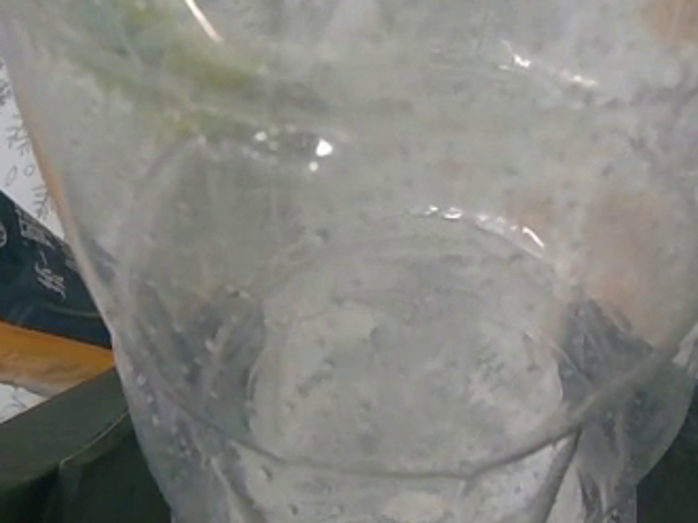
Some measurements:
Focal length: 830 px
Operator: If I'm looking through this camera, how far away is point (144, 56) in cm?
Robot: roughly 36.0 cm
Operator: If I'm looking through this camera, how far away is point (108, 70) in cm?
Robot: roughly 35.6 cm
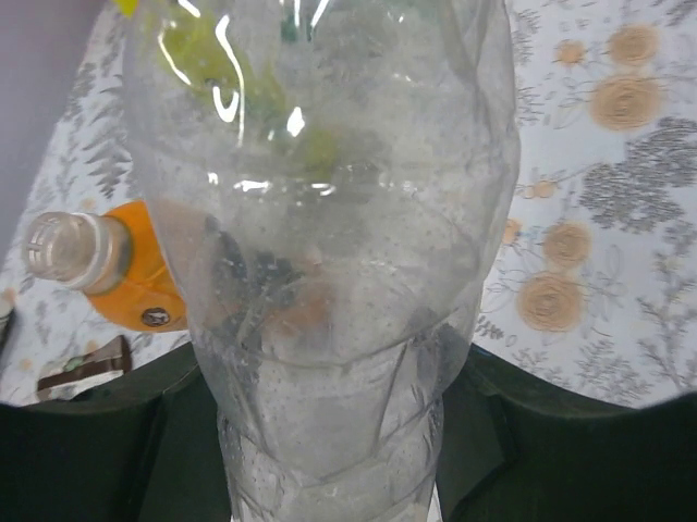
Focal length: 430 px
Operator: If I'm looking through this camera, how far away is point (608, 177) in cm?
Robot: roughly 28.5 cm
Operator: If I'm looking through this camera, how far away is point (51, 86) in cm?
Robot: roughly 53.4 cm
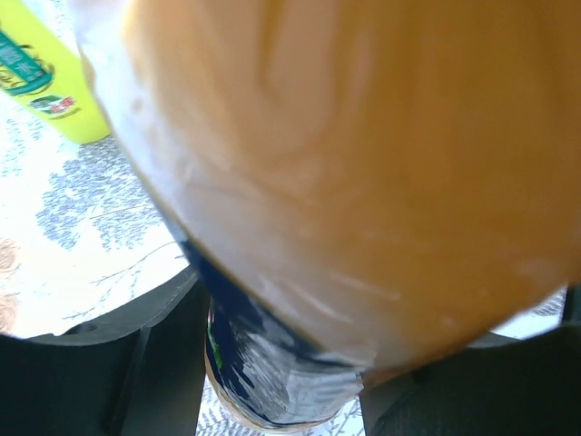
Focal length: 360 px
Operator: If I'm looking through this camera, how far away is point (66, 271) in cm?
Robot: roughly 23.3 cm
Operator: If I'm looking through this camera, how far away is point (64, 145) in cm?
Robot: roughly 25.2 cm
